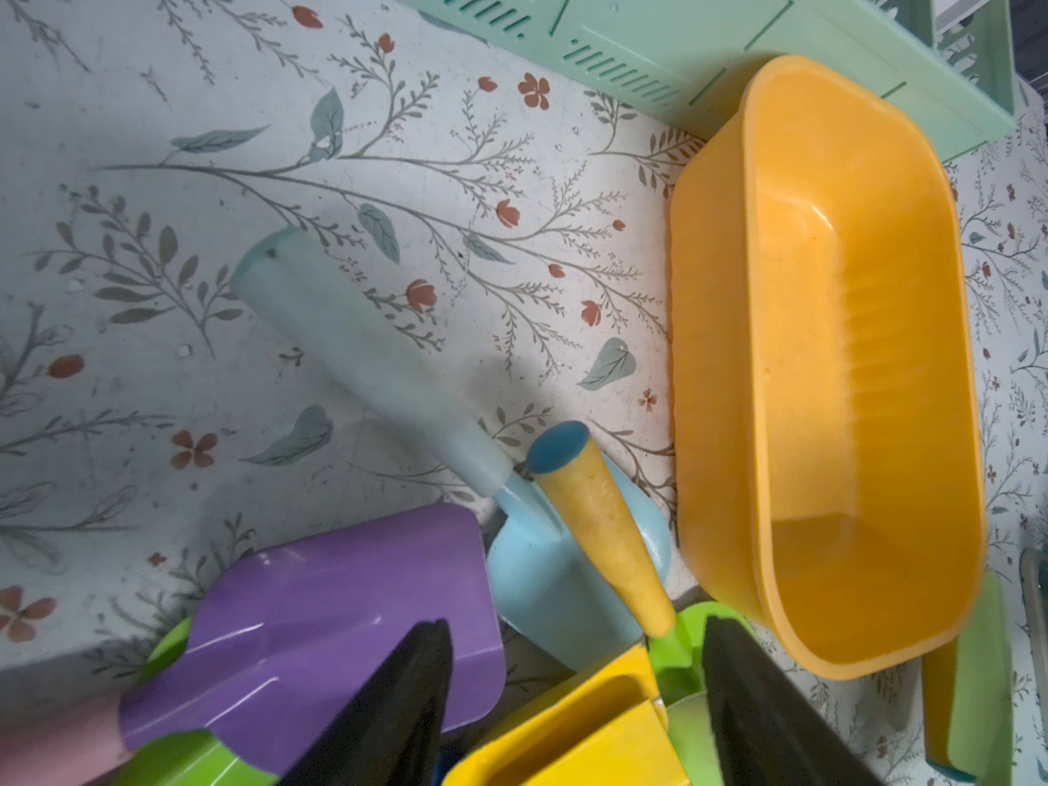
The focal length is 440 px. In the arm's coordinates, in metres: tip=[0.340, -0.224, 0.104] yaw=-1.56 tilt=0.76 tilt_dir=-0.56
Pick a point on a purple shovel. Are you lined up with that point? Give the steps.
Purple shovel: pixel (303, 617)
Where the gripper would land if lowered straight down: (490, 579)
Error right in the image ≈ -0.054 m
Error up in the image ≈ -0.006 m
Image right, in the arm's axes = (cos(yaw), sin(yaw)) = (cos(-1.56), sin(-1.56)) = (0.011, -1.000)
Image up, in the arm's axes = (-sin(yaw), cos(yaw)) = (1.000, 0.011)
Move = error right × image right + error up × image up = -0.054 × (0.011, -1.000) + (-0.006) × (1.000, 0.011) = (-0.007, 0.054) m
New position = tip + move = (0.340, -0.224) + (-0.007, 0.054) = (0.333, -0.170) m
Length of the move = √((-0.007)² + 0.054²) = 0.054 m
Lined up (within 0.02 m)? 0.054 ≥ 0.02, so no
